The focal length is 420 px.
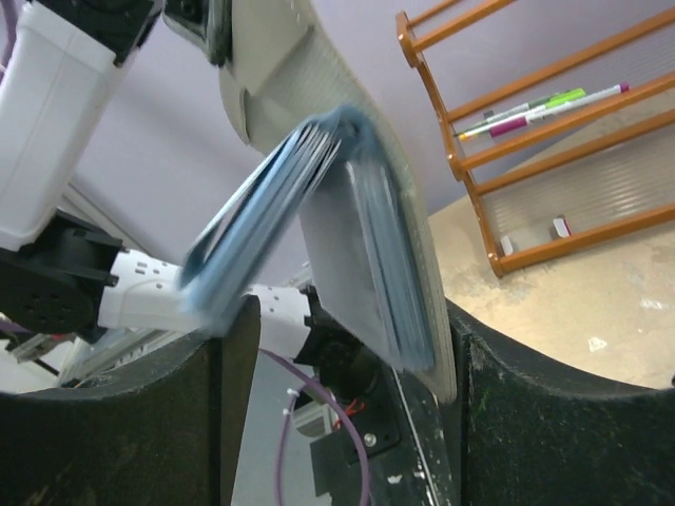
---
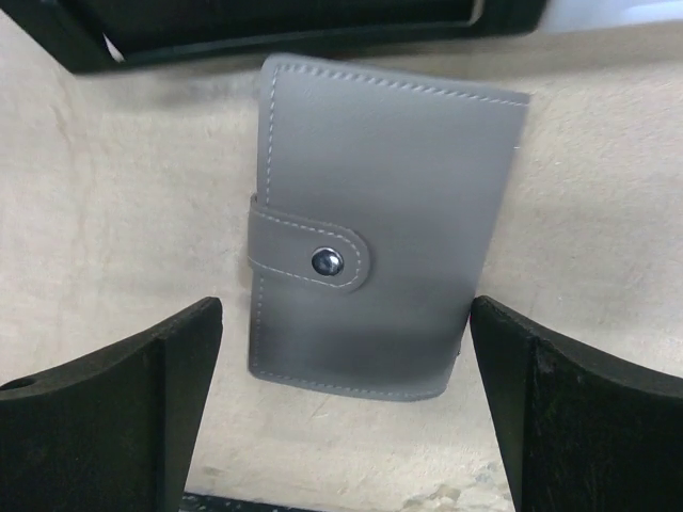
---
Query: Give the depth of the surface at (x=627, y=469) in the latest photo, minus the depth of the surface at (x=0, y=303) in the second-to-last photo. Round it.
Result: -26 cm
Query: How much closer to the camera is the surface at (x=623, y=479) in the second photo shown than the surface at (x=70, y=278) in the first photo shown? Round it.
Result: 26 cm
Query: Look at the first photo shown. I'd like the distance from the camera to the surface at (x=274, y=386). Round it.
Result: 62 cm
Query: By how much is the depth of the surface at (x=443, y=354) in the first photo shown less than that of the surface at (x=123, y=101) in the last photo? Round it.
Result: 4 cm
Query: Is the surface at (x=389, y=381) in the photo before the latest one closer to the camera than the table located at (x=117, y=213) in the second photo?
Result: no
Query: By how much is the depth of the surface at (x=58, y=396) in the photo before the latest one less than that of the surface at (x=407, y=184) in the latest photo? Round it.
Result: 7 cm
